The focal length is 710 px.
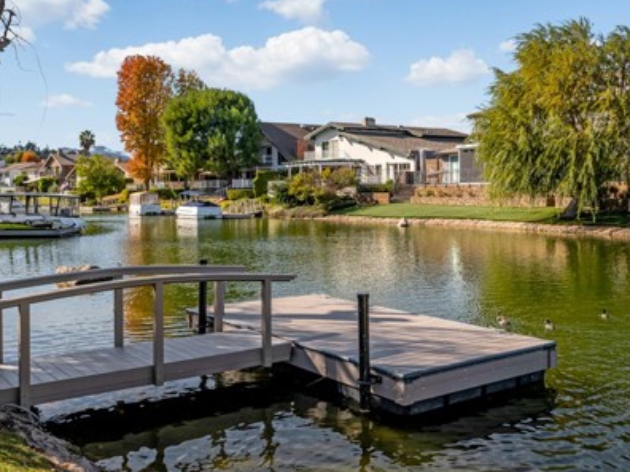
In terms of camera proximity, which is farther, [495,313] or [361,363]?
[495,313]

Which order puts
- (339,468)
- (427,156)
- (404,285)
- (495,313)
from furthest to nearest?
(427,156) > (404,285) > (495,313) > (339,468)

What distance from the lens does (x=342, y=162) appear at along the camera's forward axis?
62580 mm

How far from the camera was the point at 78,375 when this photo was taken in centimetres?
890

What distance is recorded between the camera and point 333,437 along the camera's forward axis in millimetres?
8901

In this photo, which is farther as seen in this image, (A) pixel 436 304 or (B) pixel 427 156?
(B) pixel 427 156

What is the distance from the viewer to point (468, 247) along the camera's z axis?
3097cm

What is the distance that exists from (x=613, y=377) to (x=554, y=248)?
61.1ft

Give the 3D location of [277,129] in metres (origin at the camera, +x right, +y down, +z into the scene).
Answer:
(-4.08, -11.60, 76.96)

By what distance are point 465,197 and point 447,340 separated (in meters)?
38.3

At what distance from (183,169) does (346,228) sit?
28.8 metres

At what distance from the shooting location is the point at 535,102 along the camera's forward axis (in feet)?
118

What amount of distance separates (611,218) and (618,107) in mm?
5672

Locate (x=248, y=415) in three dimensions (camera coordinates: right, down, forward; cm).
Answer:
(-90, 243, 980)

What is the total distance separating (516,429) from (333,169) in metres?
53.2

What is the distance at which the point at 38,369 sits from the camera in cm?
916

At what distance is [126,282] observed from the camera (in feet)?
30.2

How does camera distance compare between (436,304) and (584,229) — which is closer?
(436,304)

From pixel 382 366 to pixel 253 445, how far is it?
6.59 feet

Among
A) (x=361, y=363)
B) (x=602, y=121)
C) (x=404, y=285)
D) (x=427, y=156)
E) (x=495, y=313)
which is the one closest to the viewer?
(x=361, y=363)

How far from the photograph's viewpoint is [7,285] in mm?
9896

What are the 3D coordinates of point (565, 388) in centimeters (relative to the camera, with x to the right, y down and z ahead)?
(366, 223, 1071)

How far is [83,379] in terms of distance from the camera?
8.88 m
